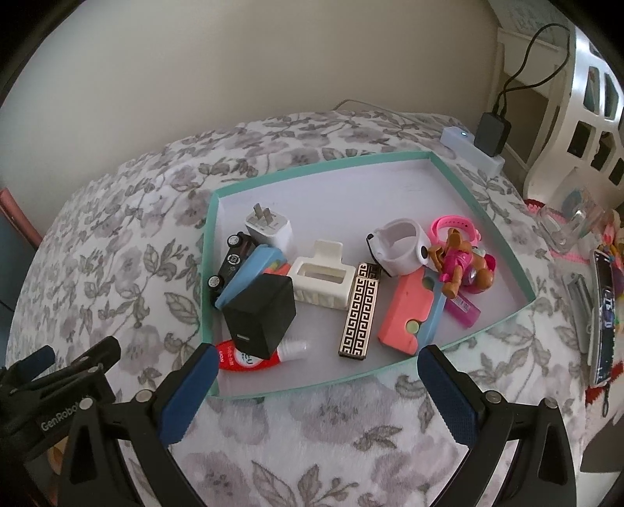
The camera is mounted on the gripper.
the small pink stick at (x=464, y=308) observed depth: 178 mm.
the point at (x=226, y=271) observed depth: 195 mm.
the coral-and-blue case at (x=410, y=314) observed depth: 167 mm.
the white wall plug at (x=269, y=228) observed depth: 199 mm.
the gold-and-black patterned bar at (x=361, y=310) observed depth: 182 mm.
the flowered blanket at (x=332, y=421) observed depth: 156 mm.
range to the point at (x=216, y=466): 138 mm.
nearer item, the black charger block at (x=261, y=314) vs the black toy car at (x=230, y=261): The black charger block.
